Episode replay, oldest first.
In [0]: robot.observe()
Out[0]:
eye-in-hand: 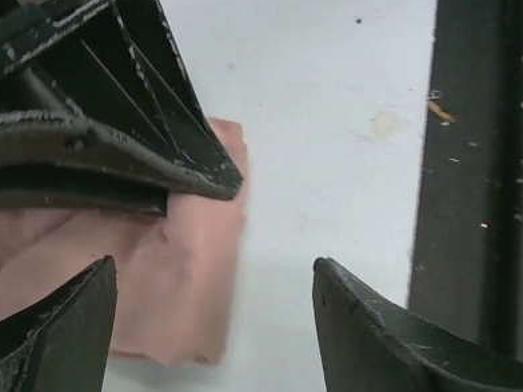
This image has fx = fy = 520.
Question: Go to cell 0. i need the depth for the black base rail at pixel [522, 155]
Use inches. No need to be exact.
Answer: 8 inches

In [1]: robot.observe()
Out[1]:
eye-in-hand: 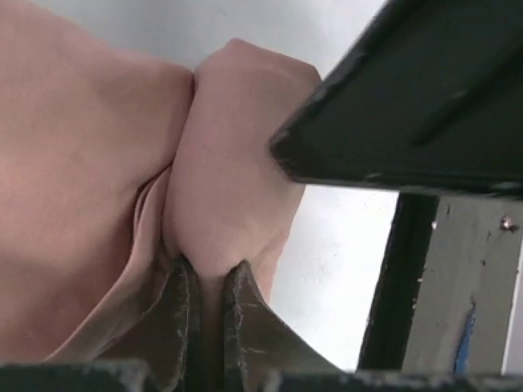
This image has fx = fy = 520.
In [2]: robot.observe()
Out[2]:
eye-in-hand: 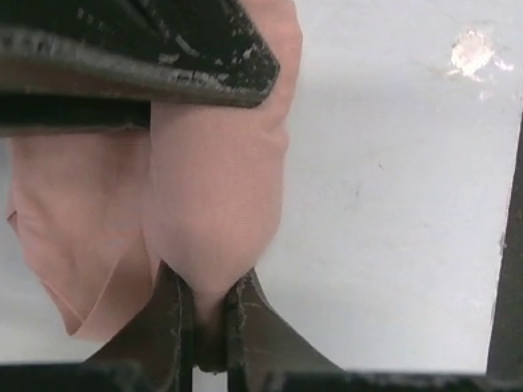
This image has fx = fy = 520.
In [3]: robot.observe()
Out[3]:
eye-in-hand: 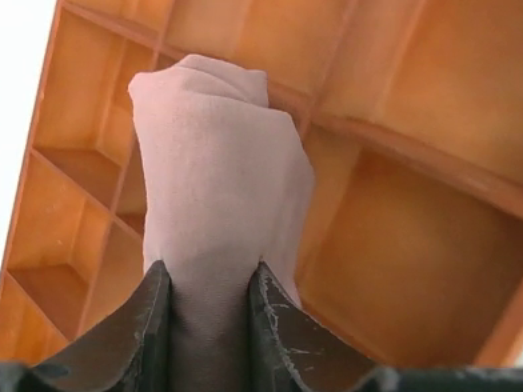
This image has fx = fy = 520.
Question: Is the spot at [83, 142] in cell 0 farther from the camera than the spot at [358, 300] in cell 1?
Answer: no

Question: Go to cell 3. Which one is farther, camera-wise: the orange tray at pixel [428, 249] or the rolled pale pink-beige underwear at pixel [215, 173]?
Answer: the orange tray

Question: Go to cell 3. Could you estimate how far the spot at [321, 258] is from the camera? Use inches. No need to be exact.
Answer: 9 inches

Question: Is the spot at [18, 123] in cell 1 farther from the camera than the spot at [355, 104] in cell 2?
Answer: no

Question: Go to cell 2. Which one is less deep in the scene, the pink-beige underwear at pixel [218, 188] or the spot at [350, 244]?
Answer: the pink-beige underwear at pixel [218, 188]

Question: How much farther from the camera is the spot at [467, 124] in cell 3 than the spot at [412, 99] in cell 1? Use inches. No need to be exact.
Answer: 3 inches

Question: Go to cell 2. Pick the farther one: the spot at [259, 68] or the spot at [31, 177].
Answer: the spot at [31, 177]

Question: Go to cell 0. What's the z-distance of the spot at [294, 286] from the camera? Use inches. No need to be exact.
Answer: 8 inches

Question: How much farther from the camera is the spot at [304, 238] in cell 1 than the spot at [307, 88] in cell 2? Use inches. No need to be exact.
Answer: 2 inches

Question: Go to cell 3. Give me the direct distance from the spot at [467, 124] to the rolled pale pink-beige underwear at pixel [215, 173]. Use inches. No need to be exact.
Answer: 4 inches

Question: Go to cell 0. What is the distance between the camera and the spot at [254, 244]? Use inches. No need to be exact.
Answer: 8 inches

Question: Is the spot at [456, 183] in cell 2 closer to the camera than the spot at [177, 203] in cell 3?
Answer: no

